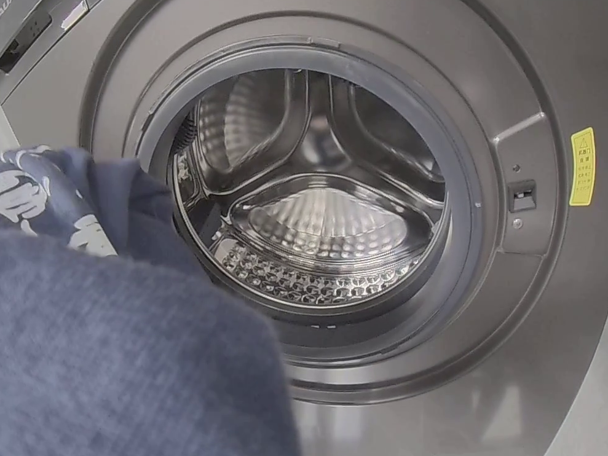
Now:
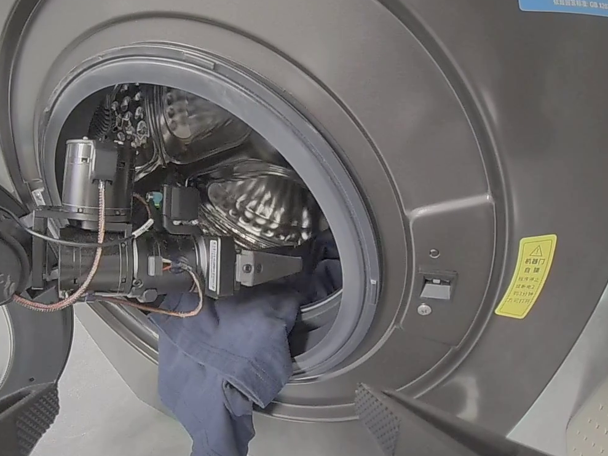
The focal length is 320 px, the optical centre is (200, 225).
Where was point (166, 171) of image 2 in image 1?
[210, 203]
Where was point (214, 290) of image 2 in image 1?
moved
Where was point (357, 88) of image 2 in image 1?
[442, 51]
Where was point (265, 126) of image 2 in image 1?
[382, 88]
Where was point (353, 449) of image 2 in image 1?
[461, 417]
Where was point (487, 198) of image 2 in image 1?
[541, 115]
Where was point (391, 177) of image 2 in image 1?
[474, 114]
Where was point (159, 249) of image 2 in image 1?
moved
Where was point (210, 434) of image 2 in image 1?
moved
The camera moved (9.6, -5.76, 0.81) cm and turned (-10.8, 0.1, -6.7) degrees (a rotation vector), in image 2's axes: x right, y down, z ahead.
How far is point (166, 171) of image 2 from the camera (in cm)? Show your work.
Same point in image 1: (210, 203)
Lens distortion: small
With the camera's turn undone = (210, 203) rotated by (10.8, -0.1, 6.7) degrees = (216, 142)
Parallax in x = 216 - 166 = 50 px
Pixels from centre = 216 - 200 = 16 px
Depth = (focal length × move right - pixels from centre × move ahead) / parallax = (320 × 9.6 - 16 × 0.81) / 50 = (3072 - 12.96) / 50 = 3059.04 / 50 = 61.2 cm
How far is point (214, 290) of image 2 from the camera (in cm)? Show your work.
Same point in image 1: it moved, so can't triangulate
Depth by eye ≈ 25.6 cm
